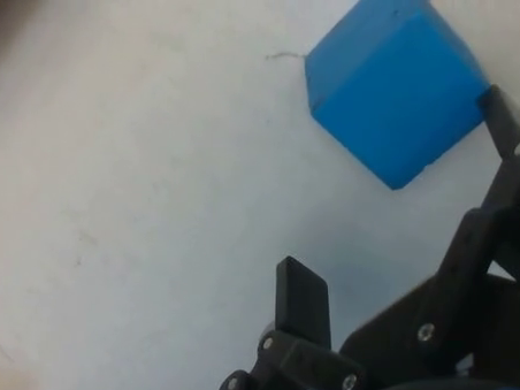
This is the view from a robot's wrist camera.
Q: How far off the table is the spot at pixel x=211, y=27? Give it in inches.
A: 0.0
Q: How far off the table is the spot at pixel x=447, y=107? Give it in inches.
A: 2.0
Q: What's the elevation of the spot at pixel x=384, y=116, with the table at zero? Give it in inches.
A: 2.0
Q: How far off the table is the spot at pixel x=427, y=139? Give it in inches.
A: 2.0
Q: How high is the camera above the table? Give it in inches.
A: 11.0
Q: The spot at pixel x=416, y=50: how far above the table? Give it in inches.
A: 2.0
